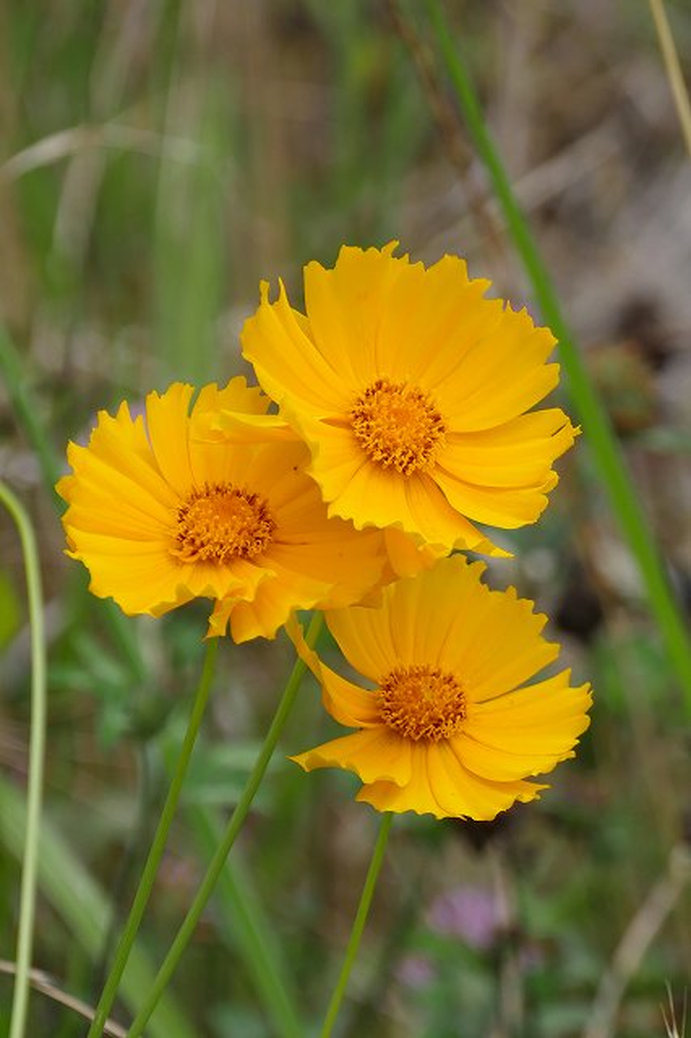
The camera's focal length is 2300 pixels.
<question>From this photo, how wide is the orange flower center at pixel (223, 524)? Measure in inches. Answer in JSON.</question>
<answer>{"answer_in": 0.6}</answer>
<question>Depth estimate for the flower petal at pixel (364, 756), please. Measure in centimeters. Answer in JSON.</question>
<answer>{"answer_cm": 35.6}</answer>
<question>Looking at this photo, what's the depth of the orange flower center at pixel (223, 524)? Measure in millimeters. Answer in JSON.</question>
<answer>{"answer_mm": 349}</answer>
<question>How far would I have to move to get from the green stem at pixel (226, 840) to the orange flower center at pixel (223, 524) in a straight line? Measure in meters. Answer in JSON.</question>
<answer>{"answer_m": 0.049}</answer>
